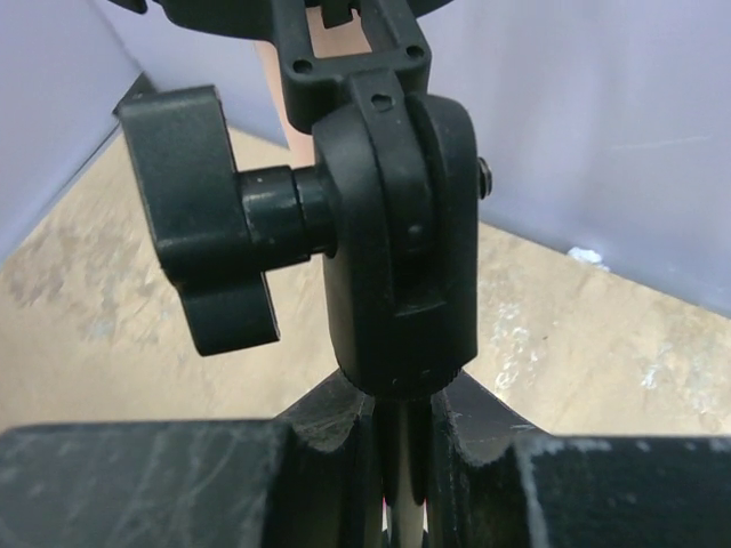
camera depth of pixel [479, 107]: 351 millimetres
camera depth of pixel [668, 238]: 341 millimetres
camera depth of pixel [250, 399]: 389 millimetres
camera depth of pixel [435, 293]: 86 millimetres
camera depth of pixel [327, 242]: 85 millimetres
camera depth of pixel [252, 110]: 520 millimetres
